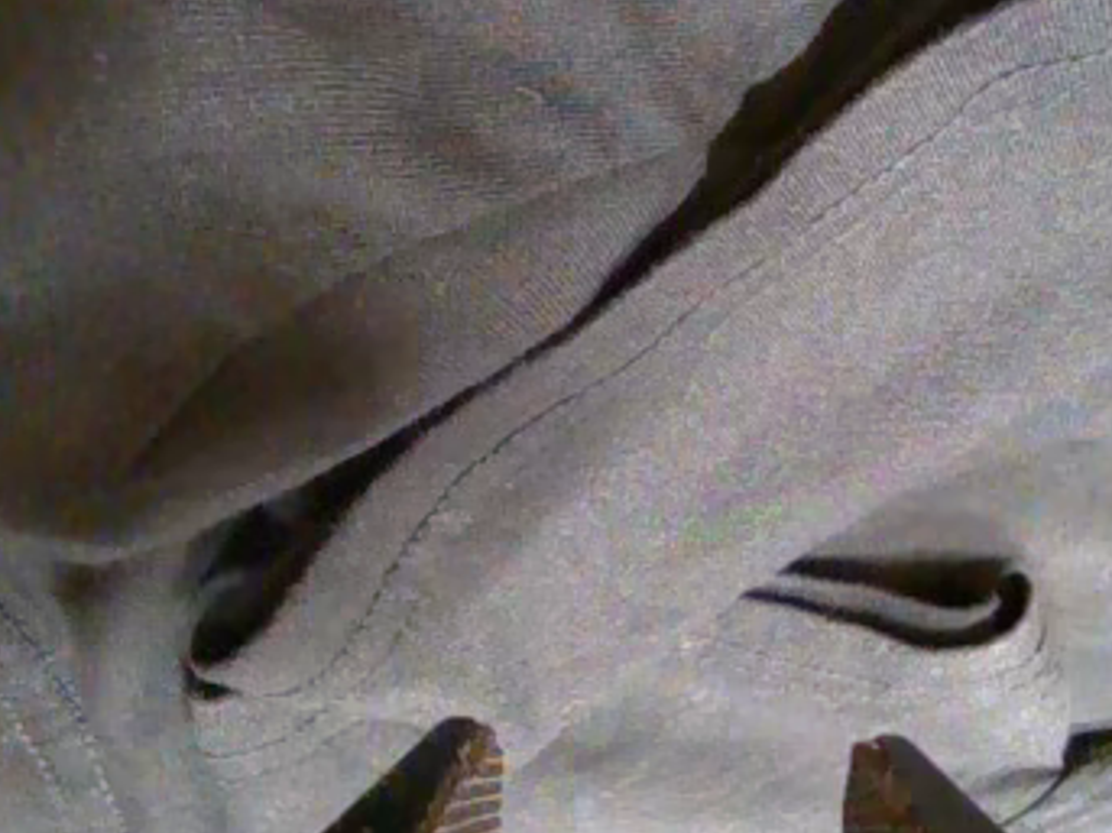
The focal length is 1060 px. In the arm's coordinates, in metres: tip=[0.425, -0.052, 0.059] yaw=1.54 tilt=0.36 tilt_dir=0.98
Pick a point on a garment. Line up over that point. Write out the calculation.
Garment: pixel (711, 296)
Spot straight below the gripper: (534, 371)
Offset right in the picture ≈ 0.025 m
Offset up in the picture ≈ 0.008 m
Picture right, in the arm's axes = (cos(yaw), sin(yaw)) = (cos(1.54), sin(1.54)) = (0.031, 1.000)
Picture up, in the arm's axes = (-sin(yaw), cos(yaw)) = (-1.000, 0.031)
Move = offset right × picture right + offset up × picture up = 0.025 × (0.031, 1.000) + 0.008 × (-1.000, 0.031) = (-0.007, 0.025) m
Goal = tip + move = (0.425, -0.052) + (-0.007, 0.025) = (0.418, -0.027) m
Length of the move = √((-0.007)² + 0.025²) = 0.026 m
Lined up before the move (within 0.02 m)? 0.026 ≥ 0.02, so no
